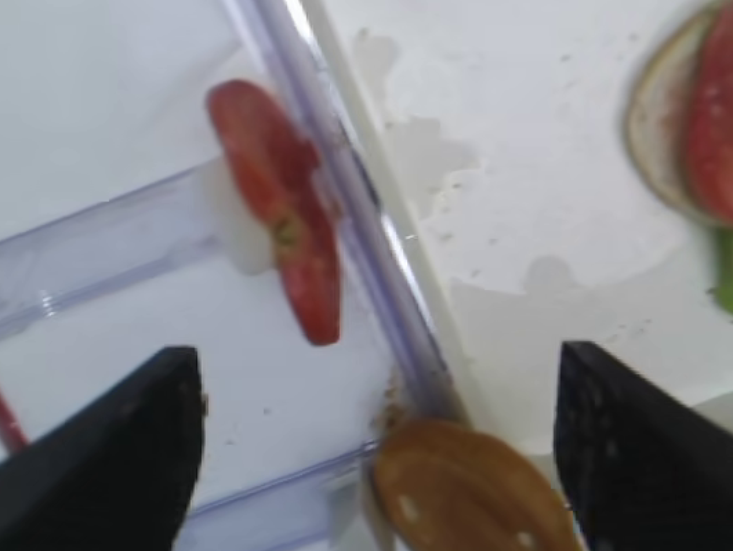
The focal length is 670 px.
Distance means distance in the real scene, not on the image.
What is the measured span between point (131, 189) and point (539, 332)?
0.173m

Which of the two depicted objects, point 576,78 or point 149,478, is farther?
point 576,78

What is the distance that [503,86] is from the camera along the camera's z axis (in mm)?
252

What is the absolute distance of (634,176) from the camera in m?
0.263

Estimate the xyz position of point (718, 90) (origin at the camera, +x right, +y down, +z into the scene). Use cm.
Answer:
(12.0, -6.3, 22.7)

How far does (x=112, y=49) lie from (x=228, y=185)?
0.087 metres

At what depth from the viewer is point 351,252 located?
271 mm

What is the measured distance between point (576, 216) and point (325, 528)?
176 millimetres

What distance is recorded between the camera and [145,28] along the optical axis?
0.244 m

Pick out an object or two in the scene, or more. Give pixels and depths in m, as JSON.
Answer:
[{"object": "slices", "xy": [279, 214], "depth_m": 0.210}]

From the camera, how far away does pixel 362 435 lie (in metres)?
0.298

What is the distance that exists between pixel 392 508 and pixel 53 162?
0.187 meters

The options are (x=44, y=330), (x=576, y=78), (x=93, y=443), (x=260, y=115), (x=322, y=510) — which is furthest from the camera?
(x=322, y=510)

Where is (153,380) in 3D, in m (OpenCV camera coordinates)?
(-0.032, 0.016, 0.103)

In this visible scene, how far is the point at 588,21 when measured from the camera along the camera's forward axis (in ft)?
0.806

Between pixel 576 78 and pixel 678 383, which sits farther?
pixel 678 383

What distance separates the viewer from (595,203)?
26.6 cm

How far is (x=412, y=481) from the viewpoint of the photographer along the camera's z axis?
263mm
